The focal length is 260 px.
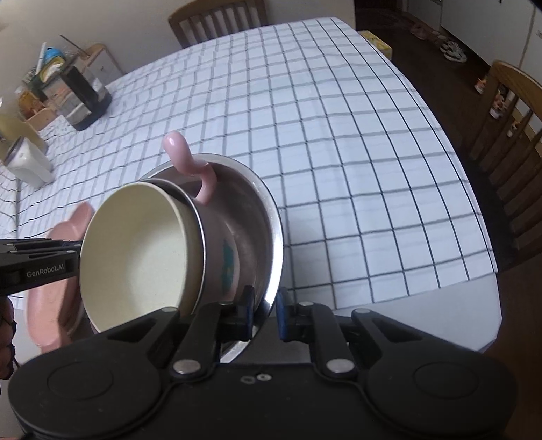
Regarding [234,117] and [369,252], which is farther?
[234,117]

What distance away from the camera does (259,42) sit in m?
0.52

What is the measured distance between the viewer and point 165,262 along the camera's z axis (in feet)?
0.57

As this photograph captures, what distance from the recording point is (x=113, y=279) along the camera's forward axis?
0.545 ft

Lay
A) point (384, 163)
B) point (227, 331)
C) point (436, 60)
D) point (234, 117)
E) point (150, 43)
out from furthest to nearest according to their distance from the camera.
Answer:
point (436, 60)
point (150, 43)
point (234, 117)
point (384, 163)
point (227, 331)

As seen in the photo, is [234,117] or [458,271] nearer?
[458,271]

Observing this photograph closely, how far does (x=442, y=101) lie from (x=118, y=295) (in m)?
1.90

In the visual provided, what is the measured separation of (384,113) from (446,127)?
1.29 m

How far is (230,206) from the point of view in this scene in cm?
18.5

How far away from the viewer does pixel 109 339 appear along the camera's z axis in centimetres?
6.2

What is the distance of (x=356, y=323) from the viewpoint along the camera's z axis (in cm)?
8.4

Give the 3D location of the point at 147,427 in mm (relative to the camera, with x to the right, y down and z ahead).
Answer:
(-23, 39, 33)

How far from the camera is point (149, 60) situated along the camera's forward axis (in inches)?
44.46

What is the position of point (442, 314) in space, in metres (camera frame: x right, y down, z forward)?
(0.179, 0.095, 0.214)

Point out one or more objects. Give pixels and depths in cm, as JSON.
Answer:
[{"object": "cream bowl", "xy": [137, 251], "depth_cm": 17.9}]

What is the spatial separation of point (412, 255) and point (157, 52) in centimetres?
148.3

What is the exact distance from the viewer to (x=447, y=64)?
4.917ft

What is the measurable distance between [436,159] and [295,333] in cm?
32.0
